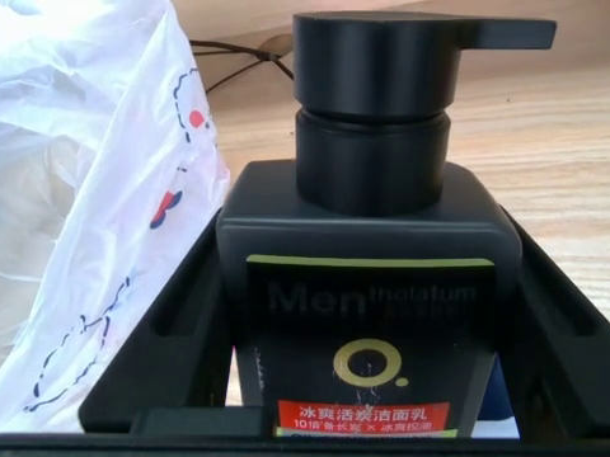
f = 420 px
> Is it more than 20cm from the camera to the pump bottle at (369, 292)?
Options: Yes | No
No
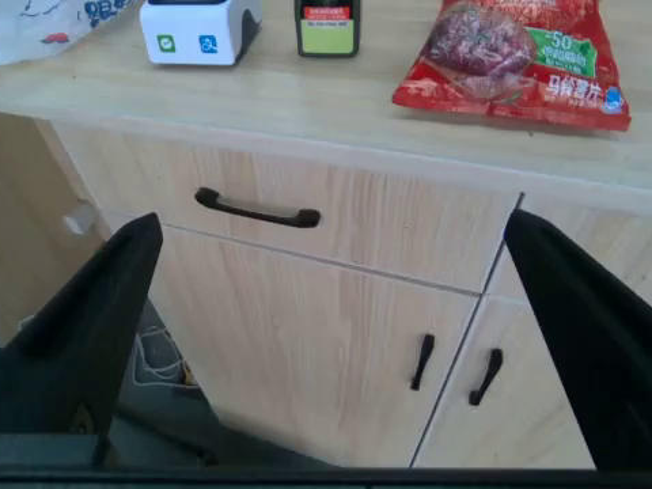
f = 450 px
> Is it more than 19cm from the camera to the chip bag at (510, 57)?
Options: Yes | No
Yes
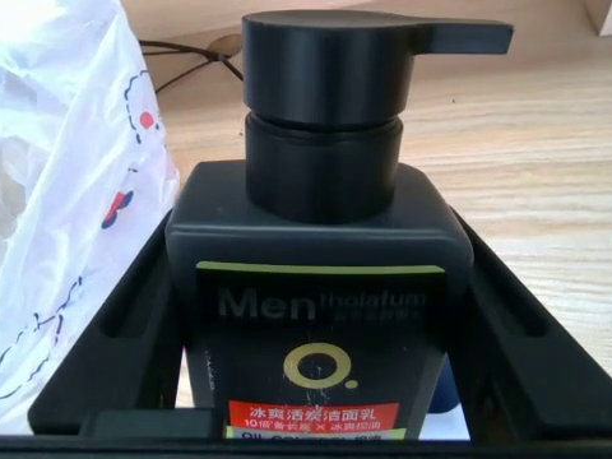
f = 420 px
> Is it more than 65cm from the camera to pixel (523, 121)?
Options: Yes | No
No
